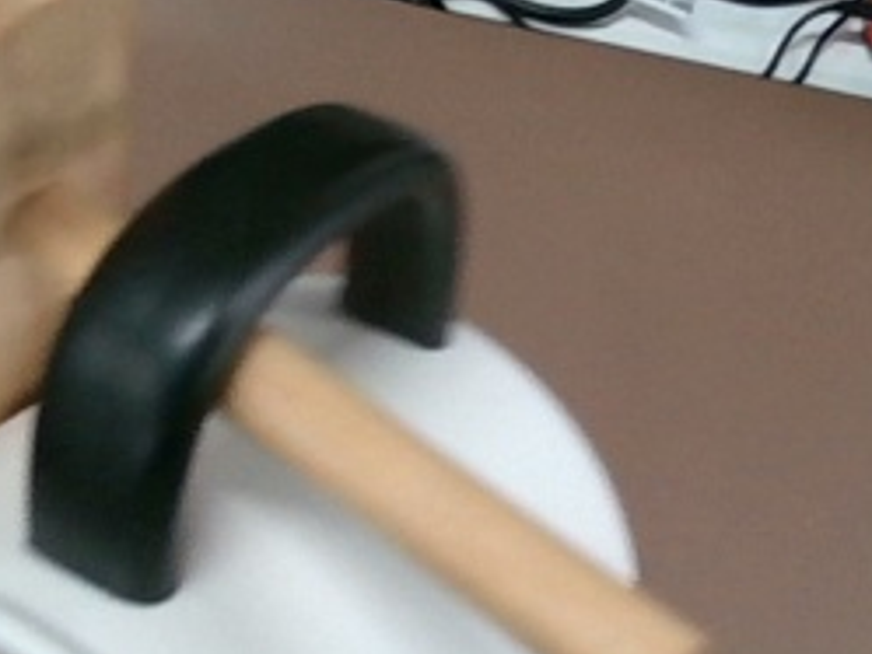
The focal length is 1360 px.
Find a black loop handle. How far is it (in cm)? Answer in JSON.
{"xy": [166, 316], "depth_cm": 12.5}
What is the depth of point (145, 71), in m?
0.498
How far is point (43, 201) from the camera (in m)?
0.138
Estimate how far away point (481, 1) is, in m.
0.559
